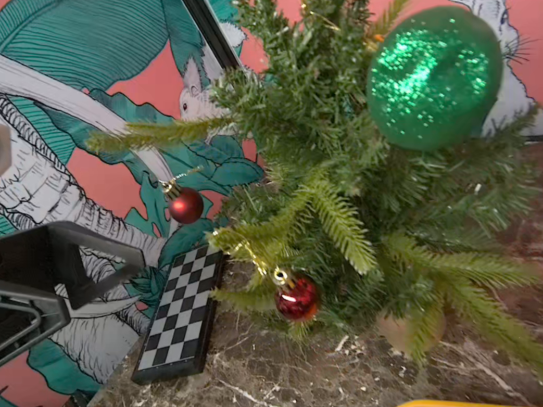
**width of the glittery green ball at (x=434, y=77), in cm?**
5.3 cm or so.

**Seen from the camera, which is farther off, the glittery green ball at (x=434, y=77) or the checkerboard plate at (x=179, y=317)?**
the checkerboard plate

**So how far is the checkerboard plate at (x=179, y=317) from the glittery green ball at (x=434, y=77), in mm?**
Straight line: 599 mm.

